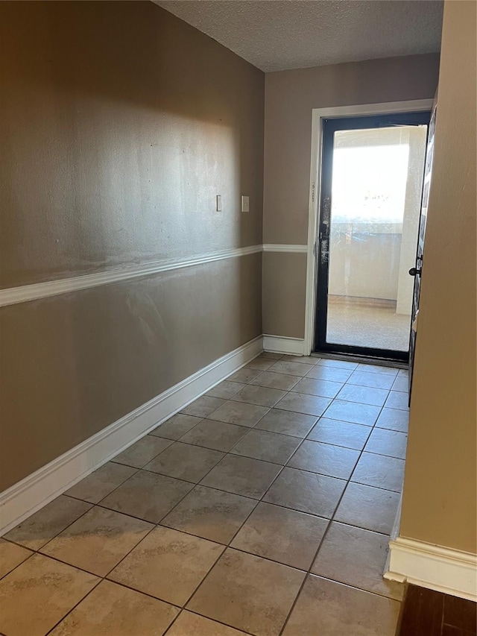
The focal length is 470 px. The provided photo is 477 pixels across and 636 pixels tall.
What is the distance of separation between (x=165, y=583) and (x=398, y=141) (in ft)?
10.9

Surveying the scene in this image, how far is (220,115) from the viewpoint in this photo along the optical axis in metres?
3.15

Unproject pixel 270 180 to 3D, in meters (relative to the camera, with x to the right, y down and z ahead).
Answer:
(0.27, -1.14, 3.89)

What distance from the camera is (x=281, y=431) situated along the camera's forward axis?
2.67m

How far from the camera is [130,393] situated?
2520 millimetres

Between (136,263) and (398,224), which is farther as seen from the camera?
(398,224)

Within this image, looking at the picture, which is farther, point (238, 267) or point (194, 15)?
point (238, 267)

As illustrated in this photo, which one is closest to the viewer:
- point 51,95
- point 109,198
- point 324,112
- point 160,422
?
point 51,95

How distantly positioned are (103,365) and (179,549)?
0.95 metres

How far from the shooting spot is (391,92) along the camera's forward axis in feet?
11.1

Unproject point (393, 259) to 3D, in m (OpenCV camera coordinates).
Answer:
(1.25, -0.47, 3.77)

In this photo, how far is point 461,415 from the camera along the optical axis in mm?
1440

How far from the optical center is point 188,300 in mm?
2996

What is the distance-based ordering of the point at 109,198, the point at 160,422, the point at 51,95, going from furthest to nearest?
the point at 160,422, the point at 109,198, the point at 51,95

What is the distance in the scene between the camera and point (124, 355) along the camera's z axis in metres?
2.45

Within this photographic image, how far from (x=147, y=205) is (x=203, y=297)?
0.84 m

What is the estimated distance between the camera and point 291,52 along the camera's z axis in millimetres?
3234

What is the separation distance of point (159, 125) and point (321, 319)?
2175 mm

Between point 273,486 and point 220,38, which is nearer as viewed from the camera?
point 273,486

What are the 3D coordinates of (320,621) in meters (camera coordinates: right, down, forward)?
(0.25, 0.93, 1.44)

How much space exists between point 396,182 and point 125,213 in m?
2.27

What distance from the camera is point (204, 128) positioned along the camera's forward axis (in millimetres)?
2990

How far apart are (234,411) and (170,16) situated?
7.49 ft
